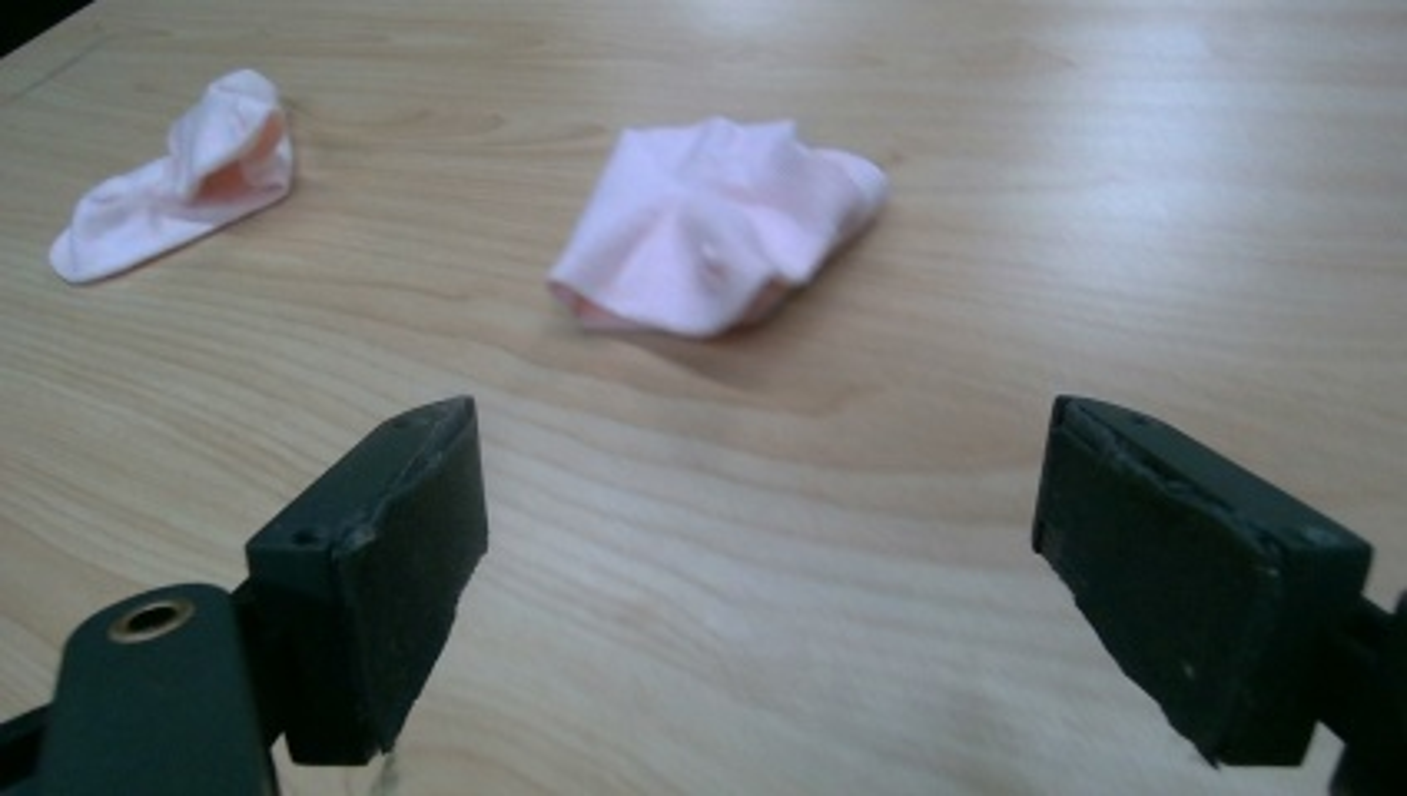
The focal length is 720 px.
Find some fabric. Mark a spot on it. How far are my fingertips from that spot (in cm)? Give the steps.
Where the fingertips would meet: pixel (759, 439), depth ≈ 11.2 cm
Fabric: pixel (725, 207), depth ≈ 20.7 cm
Ahead = object depth − fingertip depth = 20.7 − 11.2 = 9.5 cm
Right of the fingertips ≈ -0.2 cm
Down from the fingertips ≈ -6.1 cm
Straight-line distance = √(ahead² + right² + down²) = √(9.5² + (-0.2)² + (-6.1)²) = 11.3 cm
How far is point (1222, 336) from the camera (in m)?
0.180
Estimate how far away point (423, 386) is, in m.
0.220
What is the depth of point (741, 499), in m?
0.177
